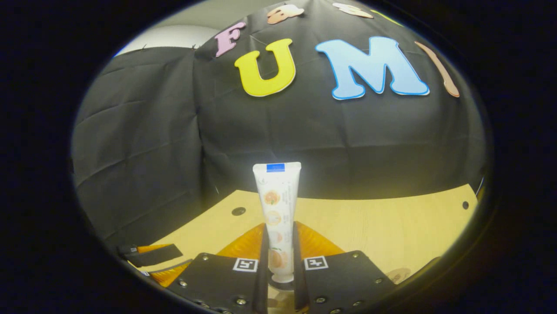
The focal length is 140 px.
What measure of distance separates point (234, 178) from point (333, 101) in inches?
25.60

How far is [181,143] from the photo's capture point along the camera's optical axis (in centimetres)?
71.1

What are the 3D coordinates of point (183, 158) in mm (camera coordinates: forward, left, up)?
(728, 598, 18)

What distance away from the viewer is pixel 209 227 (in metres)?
0.381

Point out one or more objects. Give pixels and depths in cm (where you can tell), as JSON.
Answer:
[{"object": "desktop", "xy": [391, 226]}, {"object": "toothpaste", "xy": [277, 205], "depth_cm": 10.8}]

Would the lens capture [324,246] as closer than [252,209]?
Yes

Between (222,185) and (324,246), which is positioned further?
(222,185)

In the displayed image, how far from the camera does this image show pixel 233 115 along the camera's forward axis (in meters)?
0.642

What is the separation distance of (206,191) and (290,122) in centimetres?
74.8

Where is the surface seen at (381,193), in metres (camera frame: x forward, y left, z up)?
(0.392, -0.370, -0.134)

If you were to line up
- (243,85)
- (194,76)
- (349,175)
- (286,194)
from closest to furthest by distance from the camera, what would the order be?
(286,194)
(349,175)
(243,85)
(194,76)

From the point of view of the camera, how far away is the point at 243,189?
74.7cm

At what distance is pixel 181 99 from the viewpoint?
2.196 ft

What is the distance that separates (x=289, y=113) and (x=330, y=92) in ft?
0.604

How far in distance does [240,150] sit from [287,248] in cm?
62.3

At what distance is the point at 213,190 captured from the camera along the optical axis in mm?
879

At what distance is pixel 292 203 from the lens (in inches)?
4.36

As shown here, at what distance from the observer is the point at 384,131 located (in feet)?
1.118
